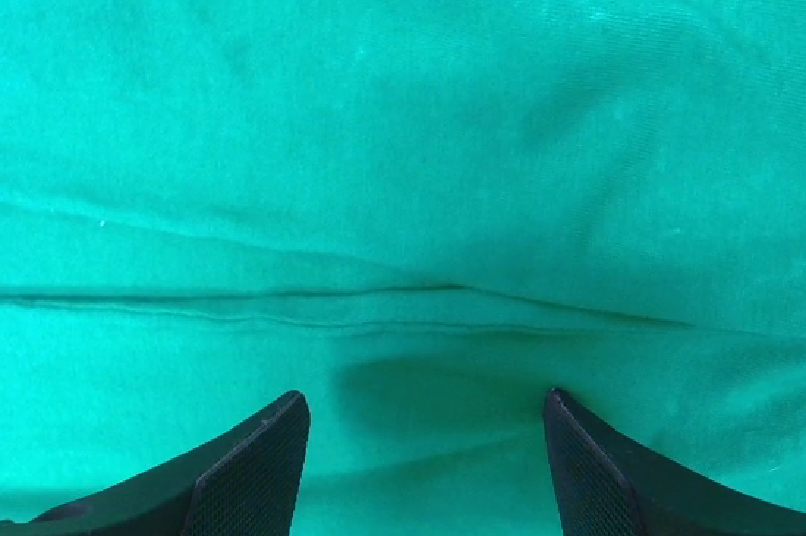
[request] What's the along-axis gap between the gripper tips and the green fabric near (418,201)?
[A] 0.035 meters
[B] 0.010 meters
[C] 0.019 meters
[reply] A
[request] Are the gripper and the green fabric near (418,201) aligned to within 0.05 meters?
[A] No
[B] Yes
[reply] B
